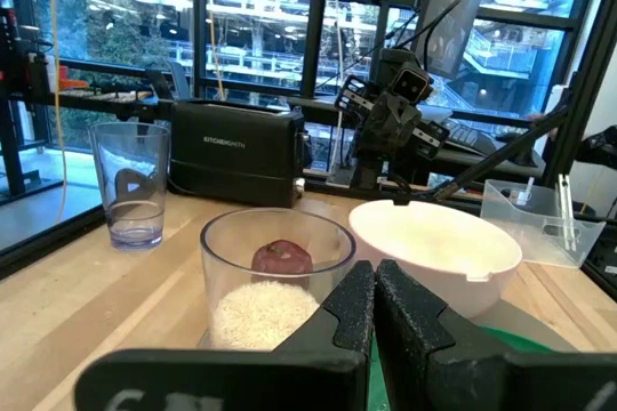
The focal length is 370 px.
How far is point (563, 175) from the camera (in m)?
0.70
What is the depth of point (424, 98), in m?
0.59
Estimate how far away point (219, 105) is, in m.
0.67
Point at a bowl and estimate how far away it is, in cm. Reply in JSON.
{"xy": [457, 252], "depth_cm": 45.9}
